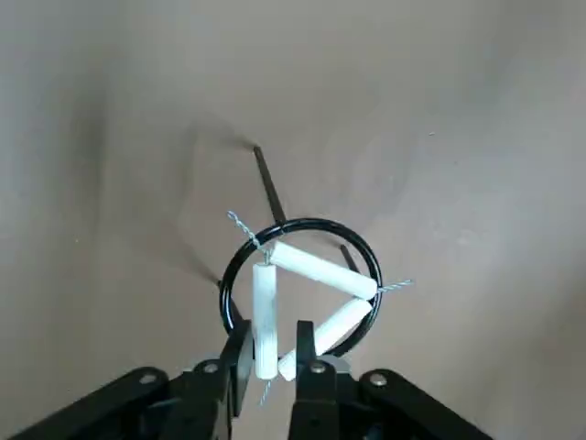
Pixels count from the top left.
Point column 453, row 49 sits 28.1 centimetres from the camera.
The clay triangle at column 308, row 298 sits 31.9 centimetres from the camera.
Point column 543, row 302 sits 37.3 centimetres from the camera.
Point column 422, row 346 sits 35.9 centimetres from the camera.
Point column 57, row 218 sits 26.1 centimetres from the camera.
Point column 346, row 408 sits 8.2 centimetres from the camera.
